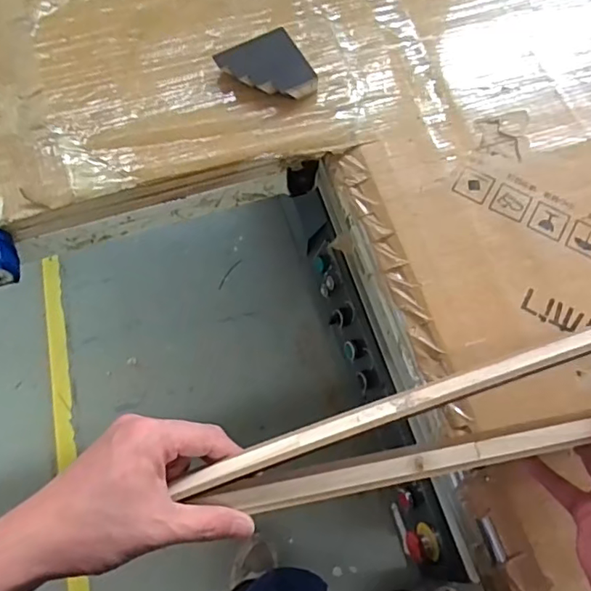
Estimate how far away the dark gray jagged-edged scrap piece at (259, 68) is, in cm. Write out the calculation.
Edge pixels: (220, 70), (292, 39)
Actual size ≈ 8.8 cm
Size in pixels = sqrt((292 - 220)^2 + (70 - 39)^2) = 78 px
Focal length ≈ 540 px
Depth = focal length * actual size / size in pixels = 540 * 8.8 / 78 = 60.9 cm
